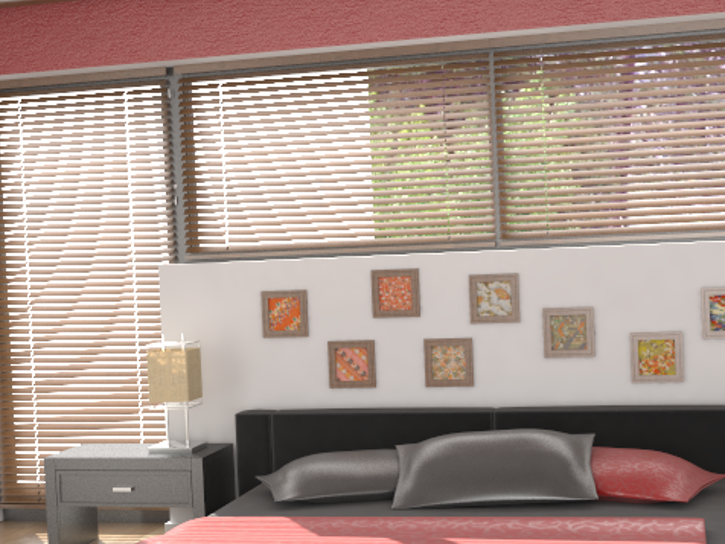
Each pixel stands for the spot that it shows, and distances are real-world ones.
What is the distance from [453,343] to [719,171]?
4.26 feet

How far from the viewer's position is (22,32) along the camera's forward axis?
610 centimetres

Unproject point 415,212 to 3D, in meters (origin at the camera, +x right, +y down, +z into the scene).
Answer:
(0.23, -0.26, 5.96)

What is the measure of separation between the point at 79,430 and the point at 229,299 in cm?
113

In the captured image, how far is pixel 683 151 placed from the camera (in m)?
5.65

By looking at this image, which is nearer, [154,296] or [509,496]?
[509,496]

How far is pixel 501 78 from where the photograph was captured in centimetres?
581

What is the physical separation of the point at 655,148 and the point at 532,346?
100 centimetres

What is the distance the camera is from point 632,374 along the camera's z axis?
5.44 m

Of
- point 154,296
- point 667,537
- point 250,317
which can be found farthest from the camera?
point 154,296

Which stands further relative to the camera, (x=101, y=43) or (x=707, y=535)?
(x=101, y=43)

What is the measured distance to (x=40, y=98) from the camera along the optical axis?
6.29 meters

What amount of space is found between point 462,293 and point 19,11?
2.40m

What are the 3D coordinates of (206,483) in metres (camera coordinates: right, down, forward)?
(-0.63, 0.86, 5.42)

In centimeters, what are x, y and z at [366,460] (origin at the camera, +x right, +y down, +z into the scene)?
(1, 71, 504)

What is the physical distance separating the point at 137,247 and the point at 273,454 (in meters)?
1.24

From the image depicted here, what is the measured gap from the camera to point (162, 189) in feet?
20.2

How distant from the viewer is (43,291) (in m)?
6.31

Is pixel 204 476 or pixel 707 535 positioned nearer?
pixel 707 535

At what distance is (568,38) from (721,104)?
0.67m

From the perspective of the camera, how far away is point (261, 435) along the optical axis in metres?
5.60

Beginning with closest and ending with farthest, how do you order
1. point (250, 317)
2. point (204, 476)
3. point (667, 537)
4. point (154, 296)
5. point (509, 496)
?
point (667, 537) < point (509, 496) < point (204, 476) < point (250, 317) < point (154, 296)

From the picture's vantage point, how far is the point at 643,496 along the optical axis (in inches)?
184
